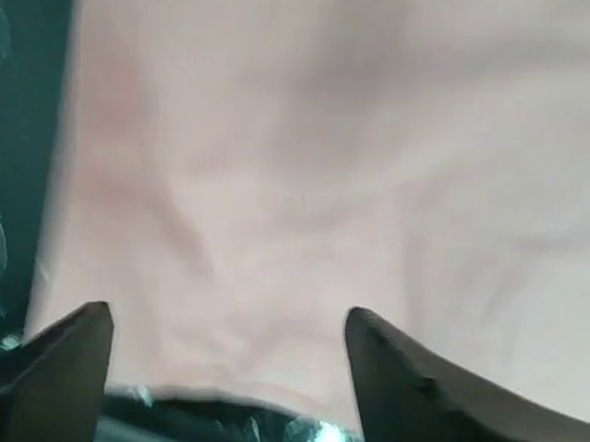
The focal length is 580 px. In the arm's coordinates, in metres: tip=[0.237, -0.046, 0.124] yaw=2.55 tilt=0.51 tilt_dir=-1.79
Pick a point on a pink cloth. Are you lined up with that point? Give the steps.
Pink cloth: pixel (418, 103)
Going straight down, the gripper lands at: (286, 190)
Offset right in the picture ≈ 0.051 m
Offset up in the picture ≈ 0.040 m
Picture right, in the arm's axes = (cos(yaw), sin(yaw)) = (cos(2.55), sin(2.55)) = (-0.830, 0.558)
Picture up, in the arm's axes = (-sin(yaw), cos(yaw)) = (-0.558, -0.830)
Move = offset right * picture right + offset up * picture up = 0.051 * (-0.830, 0.558) + 0.040 * (-0.558, -0.830) = (-0.065, -0.005) m
New position = tip + move = (0.237, -0.046) + (-0.065, -0.005) = (0.172, -0.051) m
Distance to move = sqrt((-0.065)^2 + (-0.005)^2) = 0.065 m
Lined up (within 0.02 m)? 0.065 >= 0.02, so no
